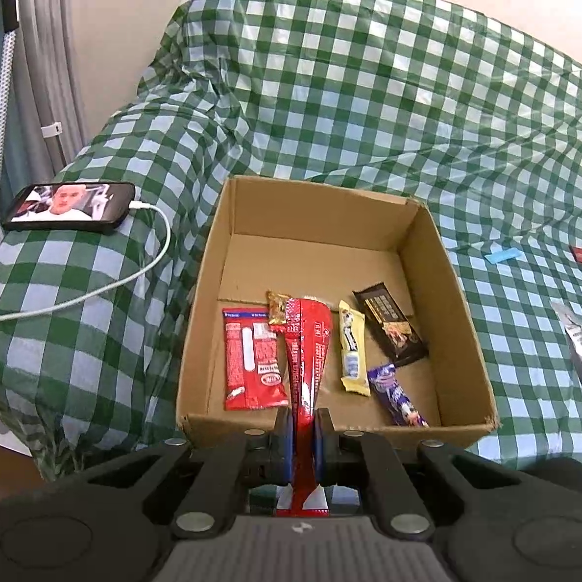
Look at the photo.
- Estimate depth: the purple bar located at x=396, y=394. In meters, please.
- 0.364 m
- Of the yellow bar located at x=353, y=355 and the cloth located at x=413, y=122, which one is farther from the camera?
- the cloth
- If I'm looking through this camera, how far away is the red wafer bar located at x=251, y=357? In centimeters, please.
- 38.8 cm
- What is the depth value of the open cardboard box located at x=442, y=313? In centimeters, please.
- 40.4 cm
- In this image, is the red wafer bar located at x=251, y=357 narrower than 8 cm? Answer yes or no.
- yes
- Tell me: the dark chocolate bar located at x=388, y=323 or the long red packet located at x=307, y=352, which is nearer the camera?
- the long red packet
